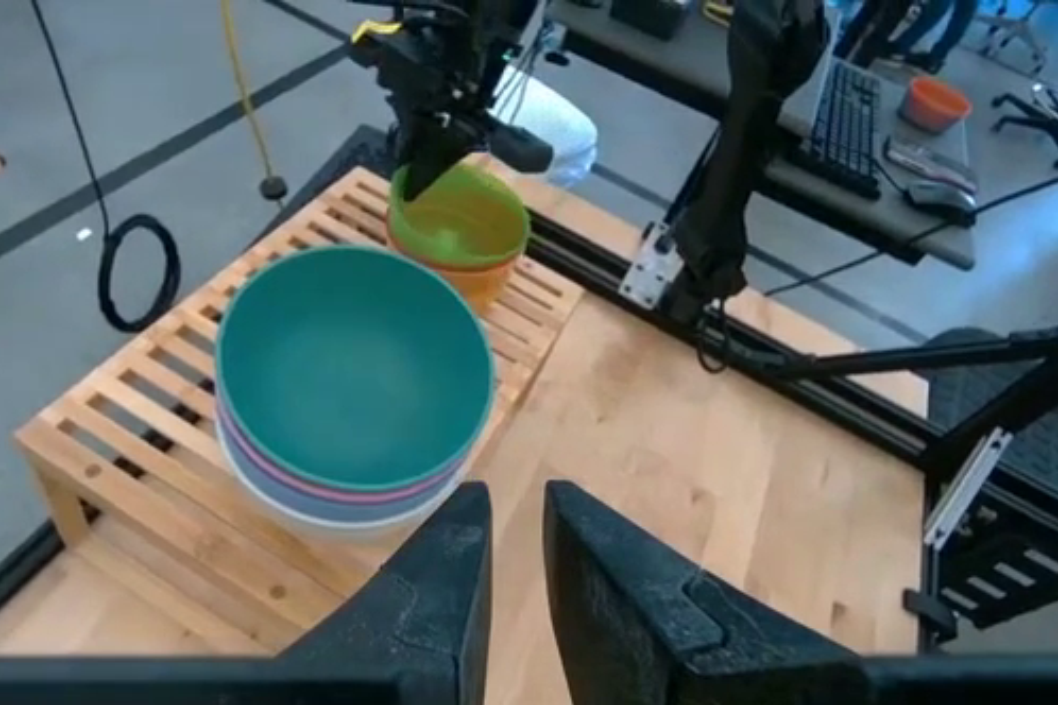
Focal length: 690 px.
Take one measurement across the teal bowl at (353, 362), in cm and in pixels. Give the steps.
Actual size ≈ 14.7 cm
Opposite edges: (217, 369), (491, 369)
Apparent size = 491 - 217 = 274 px
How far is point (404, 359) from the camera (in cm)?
42.0
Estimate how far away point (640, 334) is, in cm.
87.7
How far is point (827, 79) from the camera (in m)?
1.32
